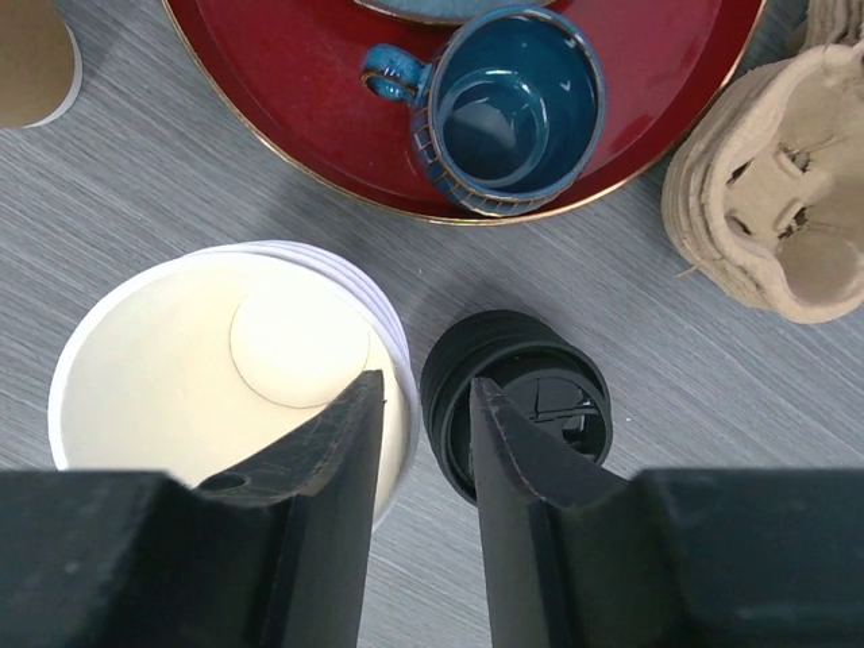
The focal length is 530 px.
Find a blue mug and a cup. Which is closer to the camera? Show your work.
Blue mug: pixel (508, 104), depth ≈ 27.0 cm
Cup: pixel (205, 358), depth ≈ 19.4 cm
Comparison: 19.4 < 27.0
Closer to the camera: cup
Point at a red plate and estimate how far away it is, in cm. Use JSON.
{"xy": [280, 60], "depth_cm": 25.8}
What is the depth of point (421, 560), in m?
0.319
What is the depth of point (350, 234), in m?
0.281
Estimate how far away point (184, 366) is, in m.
0.184
